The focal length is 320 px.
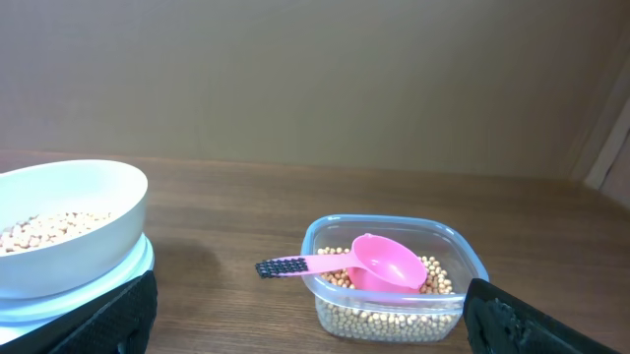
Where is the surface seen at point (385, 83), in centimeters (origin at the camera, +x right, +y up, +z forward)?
(13.1, 16.6, 56.5)

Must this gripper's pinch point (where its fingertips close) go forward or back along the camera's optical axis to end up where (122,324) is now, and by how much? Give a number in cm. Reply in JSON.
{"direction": "back", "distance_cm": 1.7}

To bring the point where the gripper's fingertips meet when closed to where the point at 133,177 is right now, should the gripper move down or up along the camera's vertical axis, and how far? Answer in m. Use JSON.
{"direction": "up", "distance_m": 0.034}

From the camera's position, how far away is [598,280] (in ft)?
1.240

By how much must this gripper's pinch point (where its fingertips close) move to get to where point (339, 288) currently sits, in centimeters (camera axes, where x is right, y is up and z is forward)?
(2.1, -5.1, 15.0)

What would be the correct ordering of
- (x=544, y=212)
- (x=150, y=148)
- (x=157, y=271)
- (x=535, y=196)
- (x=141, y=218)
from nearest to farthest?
(x=141, y=218), (x=157, y=271), (x=544, y=212), (x=535, y=196), (x=150, y=148)

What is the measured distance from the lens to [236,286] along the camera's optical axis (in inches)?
13.42

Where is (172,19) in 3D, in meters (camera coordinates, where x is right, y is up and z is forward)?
(-0.230, 0.261, 0.525)

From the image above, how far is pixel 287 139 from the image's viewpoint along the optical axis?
615 mm

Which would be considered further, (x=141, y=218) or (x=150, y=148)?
(x=150, y=148)

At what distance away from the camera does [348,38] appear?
53.4 cm

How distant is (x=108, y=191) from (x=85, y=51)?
1.120ft

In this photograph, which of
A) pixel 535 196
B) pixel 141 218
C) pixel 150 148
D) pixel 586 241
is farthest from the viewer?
pixel 150 148

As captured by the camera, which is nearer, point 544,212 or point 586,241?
point 586,241

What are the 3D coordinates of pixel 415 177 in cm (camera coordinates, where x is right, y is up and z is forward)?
(20.1, -0.2, 61.5)

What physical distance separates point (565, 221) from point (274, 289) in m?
0.467

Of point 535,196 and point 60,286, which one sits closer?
point 60,286

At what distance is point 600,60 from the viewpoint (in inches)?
21.36

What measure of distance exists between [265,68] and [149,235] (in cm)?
33.0

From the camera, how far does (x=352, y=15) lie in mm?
518

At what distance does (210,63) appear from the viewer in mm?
556

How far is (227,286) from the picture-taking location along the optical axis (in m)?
0.340

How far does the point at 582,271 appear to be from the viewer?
391mm

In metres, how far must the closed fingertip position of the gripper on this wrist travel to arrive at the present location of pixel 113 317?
0.051

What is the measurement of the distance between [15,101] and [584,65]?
102.7cm

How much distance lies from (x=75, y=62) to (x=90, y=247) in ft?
1.529

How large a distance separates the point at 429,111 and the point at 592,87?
28.5 centimetres
